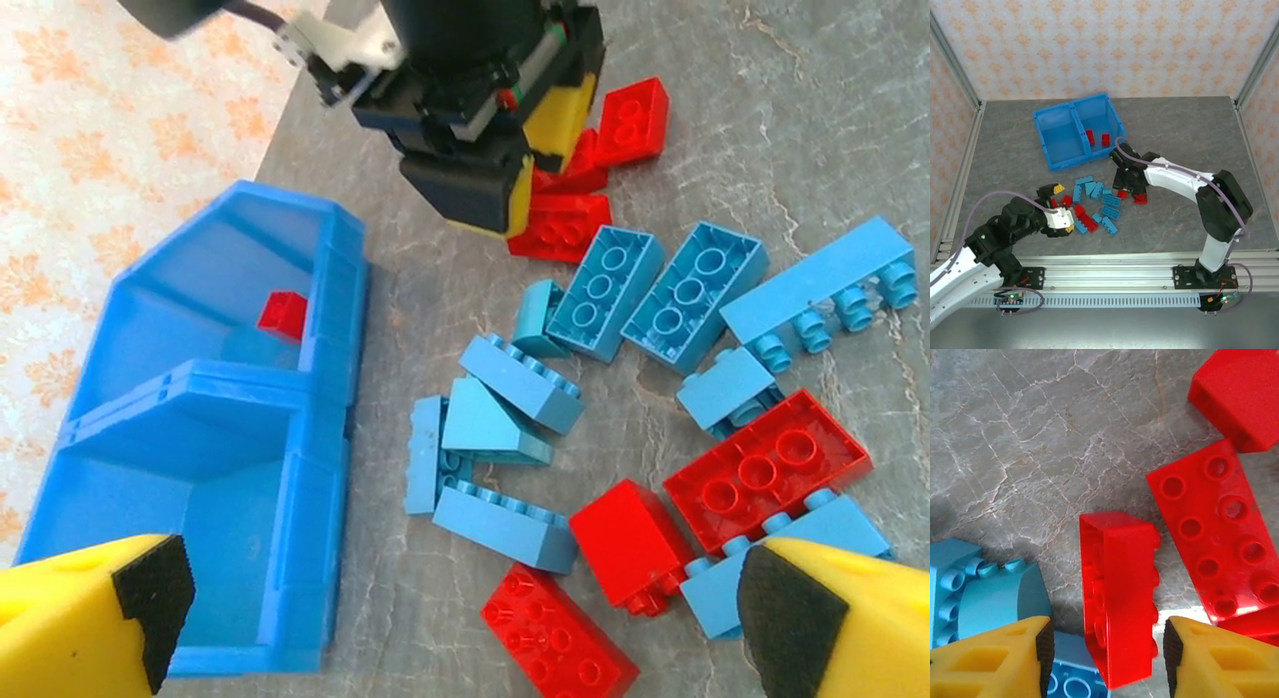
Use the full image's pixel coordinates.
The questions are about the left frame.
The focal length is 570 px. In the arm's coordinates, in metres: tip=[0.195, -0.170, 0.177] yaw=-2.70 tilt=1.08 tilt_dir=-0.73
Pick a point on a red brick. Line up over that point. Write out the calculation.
Red brick: pixel (558, 632)
Spot straight below the gripper: (717, 611)
Gap right in the picture ~ -0.067 m
Gap up in the picture ~ -0.004 m
Picture right, in the arm's axes = (cos(yaw), sin(yaw)) = (cos(-2.70), sin(-2.70)) = (-0.904, -0.427)
Picture up, in the arm's axes = (-sin(yaw), cos(yaw)) = (0.427, -0.904)
Move = gap right * picture right + gap up * picture up = -0.067 * (-0.904, -0.427) + (-0.004) * (0.427, -0.904) = (0.059, 0.032) m
New position = tip + move = (0.195, -0.170) + (0.059, 0.032) = (0.254, -0.138) m
Distance to move = sqrt(0.059**2 + 0.032**2) = 0.067 m
Lined up before moving (within 0.02 m)? 0.067 >= 0.02, so no
